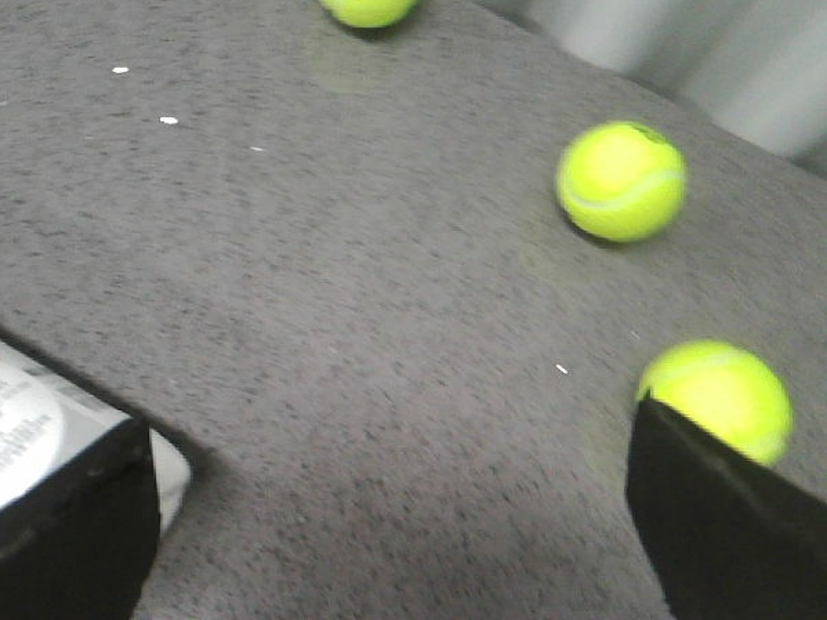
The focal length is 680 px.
Straight-line range from the fingertips to the yellow ball at column 620, row 171: 29.5 cm.
